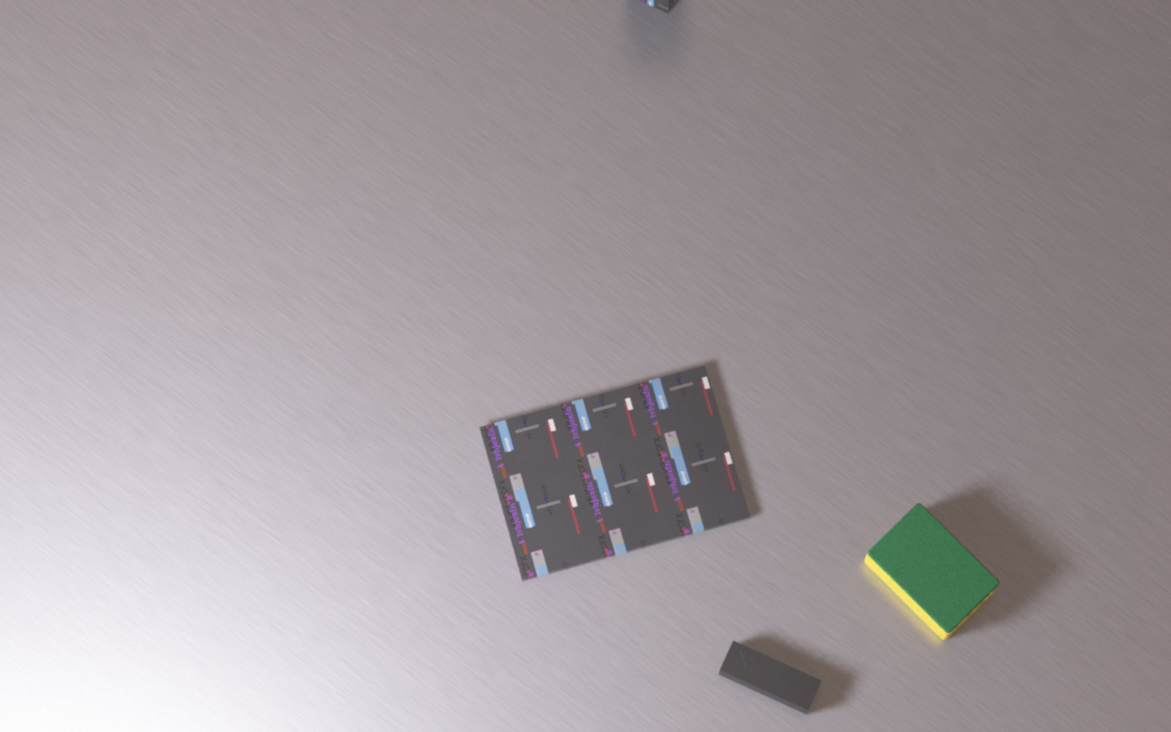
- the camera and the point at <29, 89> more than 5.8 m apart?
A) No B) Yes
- A
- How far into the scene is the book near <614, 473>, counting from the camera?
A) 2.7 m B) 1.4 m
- A
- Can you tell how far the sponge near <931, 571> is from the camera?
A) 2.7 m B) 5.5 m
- A
